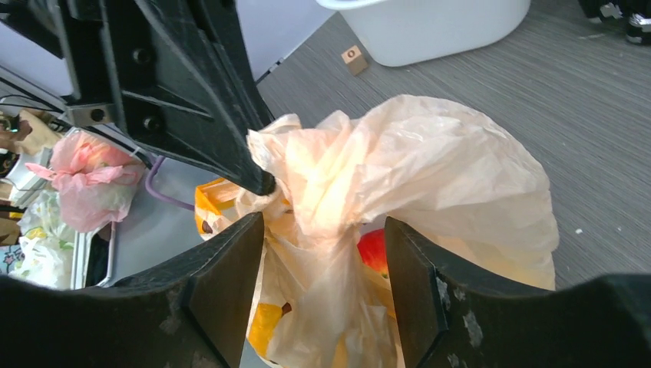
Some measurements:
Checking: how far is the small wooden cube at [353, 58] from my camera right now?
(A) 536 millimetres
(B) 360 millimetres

A

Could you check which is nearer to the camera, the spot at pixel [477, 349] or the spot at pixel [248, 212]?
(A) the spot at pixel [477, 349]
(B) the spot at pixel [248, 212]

A

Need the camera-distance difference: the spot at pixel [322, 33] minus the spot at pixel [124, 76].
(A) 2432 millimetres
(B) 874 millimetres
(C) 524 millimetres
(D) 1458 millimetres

C

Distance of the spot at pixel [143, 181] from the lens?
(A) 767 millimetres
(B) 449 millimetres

A

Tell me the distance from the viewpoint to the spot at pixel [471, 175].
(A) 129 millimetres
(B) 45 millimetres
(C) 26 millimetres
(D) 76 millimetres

A

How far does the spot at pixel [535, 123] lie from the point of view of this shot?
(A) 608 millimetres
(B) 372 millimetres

B

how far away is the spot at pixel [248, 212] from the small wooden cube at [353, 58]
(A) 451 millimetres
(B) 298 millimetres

A

